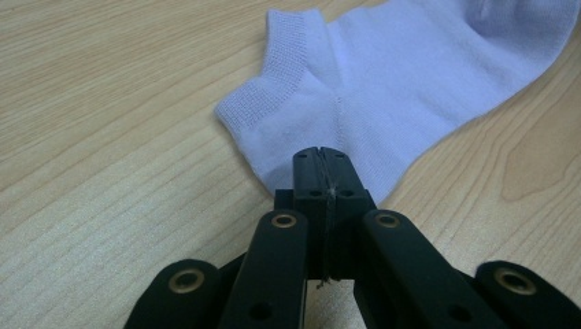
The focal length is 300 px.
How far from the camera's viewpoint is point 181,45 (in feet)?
0.455

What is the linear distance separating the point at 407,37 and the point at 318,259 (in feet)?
0.432

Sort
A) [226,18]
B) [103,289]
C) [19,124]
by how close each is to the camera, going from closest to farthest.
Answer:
1. [103,289]
2. [19,124]
3. [226,18]

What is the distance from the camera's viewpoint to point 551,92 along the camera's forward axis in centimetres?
15.0

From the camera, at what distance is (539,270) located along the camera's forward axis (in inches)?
4.25

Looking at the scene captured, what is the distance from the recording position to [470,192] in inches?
4.71

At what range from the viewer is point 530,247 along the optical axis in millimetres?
112

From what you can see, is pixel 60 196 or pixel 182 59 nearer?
pixel 60 196

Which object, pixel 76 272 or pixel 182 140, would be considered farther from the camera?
pixel 182 140

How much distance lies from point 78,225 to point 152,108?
0.168 ft

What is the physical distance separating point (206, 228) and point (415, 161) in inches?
3.43

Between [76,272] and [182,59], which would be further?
[182,59]

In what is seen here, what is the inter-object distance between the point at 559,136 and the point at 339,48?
111 millimetres

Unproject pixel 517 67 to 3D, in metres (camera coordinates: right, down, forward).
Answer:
(0.112, -0.048, 0.146)

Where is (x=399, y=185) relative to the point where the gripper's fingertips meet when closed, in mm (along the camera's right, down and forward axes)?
(33, 6, 6)

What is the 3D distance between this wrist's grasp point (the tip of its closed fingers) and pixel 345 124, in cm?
2.6

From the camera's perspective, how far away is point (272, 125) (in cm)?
11.7

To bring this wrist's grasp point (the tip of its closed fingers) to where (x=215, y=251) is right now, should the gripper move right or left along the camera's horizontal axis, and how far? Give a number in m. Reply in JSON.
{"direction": "left", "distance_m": 0.035}

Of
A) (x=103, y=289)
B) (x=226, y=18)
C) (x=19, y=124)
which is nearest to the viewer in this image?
(x=103, y=289)

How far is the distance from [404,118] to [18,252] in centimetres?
14.8

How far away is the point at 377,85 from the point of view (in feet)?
0.446

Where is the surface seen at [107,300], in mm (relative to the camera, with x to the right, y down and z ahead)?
(-56, 42, 90)

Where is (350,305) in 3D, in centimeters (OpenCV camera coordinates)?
(1.9, 4.6, 9.7)

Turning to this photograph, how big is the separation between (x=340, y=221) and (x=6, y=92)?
14.2cm

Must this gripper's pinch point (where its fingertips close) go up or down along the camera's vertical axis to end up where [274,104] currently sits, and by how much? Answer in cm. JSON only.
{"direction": "up", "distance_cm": 2.6}

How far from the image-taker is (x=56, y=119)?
0.115 m

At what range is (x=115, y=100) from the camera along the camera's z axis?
122 mm
